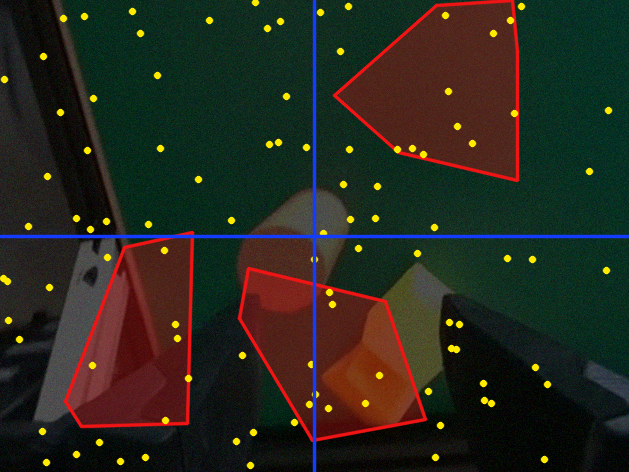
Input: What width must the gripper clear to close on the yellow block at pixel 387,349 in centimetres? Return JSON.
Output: {"answer_cm": 3.6}
